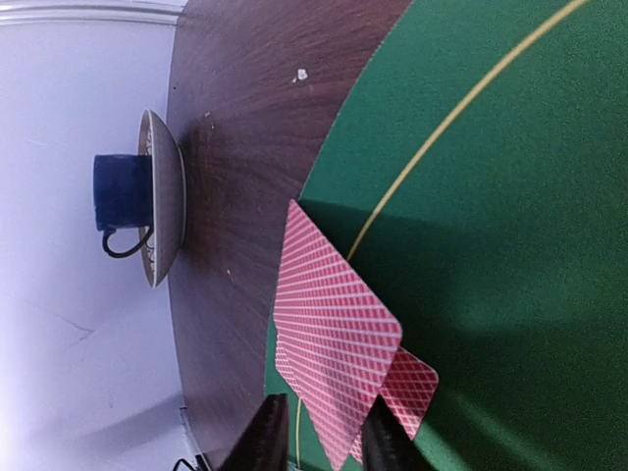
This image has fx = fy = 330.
Input: What distance is pixel (460, 42) from the camera at? Use meters.
Output: 0.070m
Input: quick check: pixel (201, 148) or pixel (105, 348) closer to cam?
Output: pixel (201, 148)
Input: Could you estimate how far pixel (150, 370) is from the camera? Use meters.
Output: 0.530m
